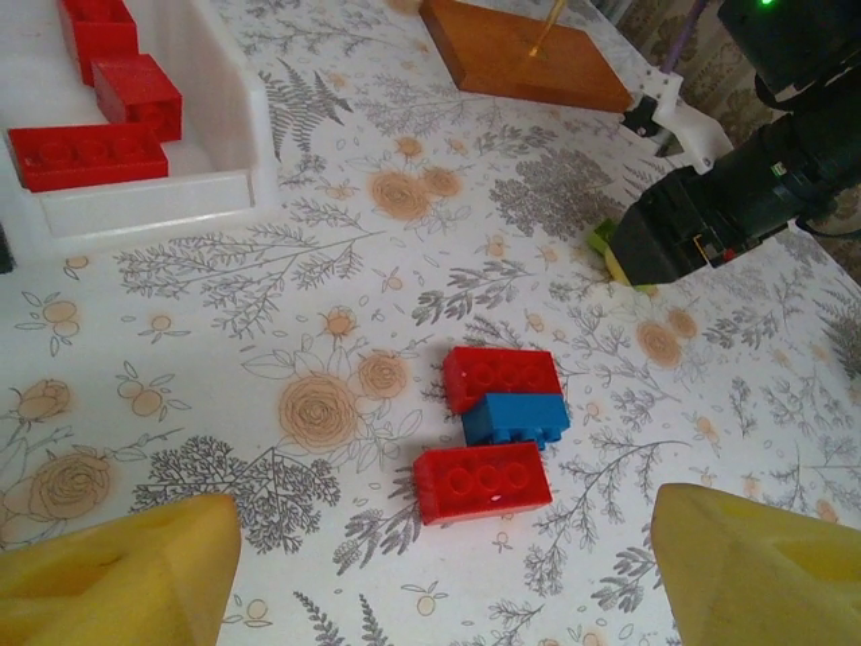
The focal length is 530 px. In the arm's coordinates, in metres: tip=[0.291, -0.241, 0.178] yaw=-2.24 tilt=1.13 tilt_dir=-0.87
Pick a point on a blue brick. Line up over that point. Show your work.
Blue brick: at (503, 417)
Where the gripper would land: (299, 623)
Offset right in the picture ≈ 0.085 m
Offset up in the picture ≈ 0.091 m
Picture right, in the arm's axes = (cos(yaw), sin(yaw)) = (cos(-2.24), sin(-2.24)) = (-0.620, -0.784)
Picture up, in the arm's axes = (-sin(yaw), cos(yaw)) = (0.784, -0.620)
Move = offset right × picture right + offset up × picture up = 0.085 × (-0.620, -0.784) + 0.091 × (0.784, -0.620) = (0.019, -0.123) m
Goal = tip + move = (0.291, -0.241) + (0.019, -0.123) = (0.310, -0.364) m
Distance to move = √(0.019² + (-0.123)²) = 0.124 m
Lined up to begin with (within 0.02 m)? 0.124 ≥ 0.02, so no
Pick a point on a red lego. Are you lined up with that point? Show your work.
Red lego: at (471, 483)
Where the gripper would land: (299, 623)
Offset right in the picture ≈ 0.070 m
Offset up in the picture ≈ 0.059 m
Picture right, in the arm's axes = (cos(yaw), sin(yaw)) = (cos(-2.24), sin(-2.24)) = (-0.620, -0.784)
Picture up, in the arm's axes = (-sin(yaw), cos(yaw)) = (0.784, -0.620)
Move = offset right × picture right + offset up × picture up = 0.070 × (-0.620, -0.784) + 0.059 × (0.784, -0.620) = (0.003, -0.091) m
Goal = tip + move = (0.291, -0.241) + (0.003, -0.091) = (0.294, -0.332) m
Distance to move = √(0.003² + (-0.091)²) = 0.091 m
Lined up (within 0.02 m)? 0.091 ≥ 0.02, so no
